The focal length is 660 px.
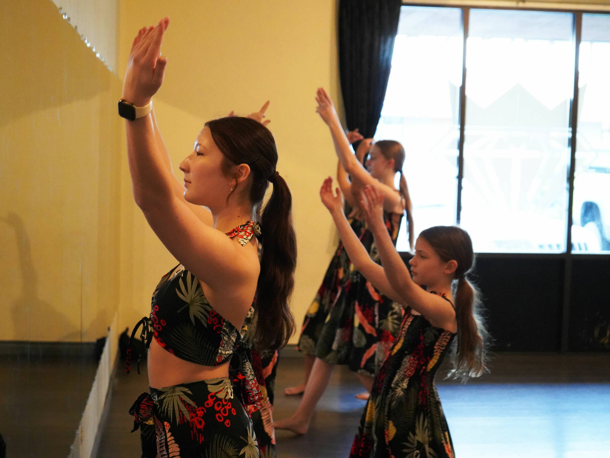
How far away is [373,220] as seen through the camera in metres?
2.01

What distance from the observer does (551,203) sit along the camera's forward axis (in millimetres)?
5383

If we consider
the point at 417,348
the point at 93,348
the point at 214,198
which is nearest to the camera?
the point at 214,198

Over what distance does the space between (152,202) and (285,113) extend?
162 inches

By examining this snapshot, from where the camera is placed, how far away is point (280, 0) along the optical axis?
497 cm

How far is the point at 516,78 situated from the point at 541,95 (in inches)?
10.0

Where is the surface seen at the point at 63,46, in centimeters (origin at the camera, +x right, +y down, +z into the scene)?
(-68, -52, 186)

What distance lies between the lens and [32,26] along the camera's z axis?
1430 mm

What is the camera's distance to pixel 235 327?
1.33 metres

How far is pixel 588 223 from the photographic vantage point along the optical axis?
5.43 m

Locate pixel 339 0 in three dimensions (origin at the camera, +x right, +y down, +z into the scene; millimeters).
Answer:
(266, -1747, 5017)

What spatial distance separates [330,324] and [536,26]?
325cm

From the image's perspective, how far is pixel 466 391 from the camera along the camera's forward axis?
14.0ft

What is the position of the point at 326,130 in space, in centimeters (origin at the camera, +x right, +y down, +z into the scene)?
(17, -76, 505)

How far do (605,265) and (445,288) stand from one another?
144 inches

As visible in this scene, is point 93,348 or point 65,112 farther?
point 93,348

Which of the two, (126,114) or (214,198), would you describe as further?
(214,198)

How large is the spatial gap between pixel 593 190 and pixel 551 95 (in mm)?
857

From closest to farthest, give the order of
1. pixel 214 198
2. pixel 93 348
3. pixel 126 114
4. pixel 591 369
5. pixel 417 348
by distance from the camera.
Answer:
pixel 126 114, pixel 214 198, pixel 417 348, pixel 93 348, pixel 591 369

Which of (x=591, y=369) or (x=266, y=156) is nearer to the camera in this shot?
(x=266, y=156)

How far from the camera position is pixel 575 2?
5.28 meters

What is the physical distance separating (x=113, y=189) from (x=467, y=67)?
297cm

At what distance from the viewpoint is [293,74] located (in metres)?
5.00
